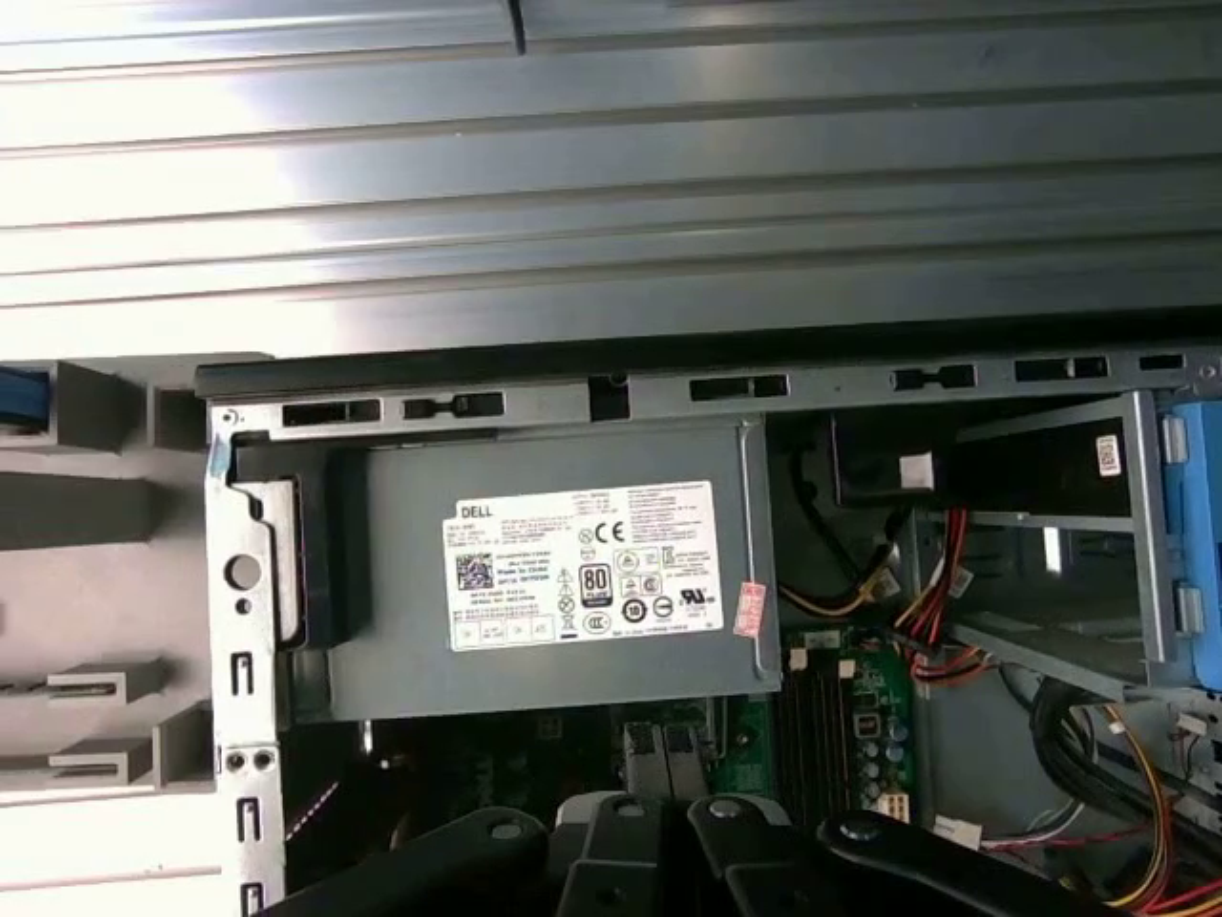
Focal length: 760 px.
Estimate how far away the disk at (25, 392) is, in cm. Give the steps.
True span: about 2.4 cm
Edge pixels: (25, 369), (25, 426)
Apparent span = 426 - 369 = 57 px
Depth = focal length * true span / apparent span = 760 * 2.4 / 57 = 32.0 cm
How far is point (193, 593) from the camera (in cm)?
36.4
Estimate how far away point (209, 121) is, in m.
0.38
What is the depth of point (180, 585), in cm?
36.4
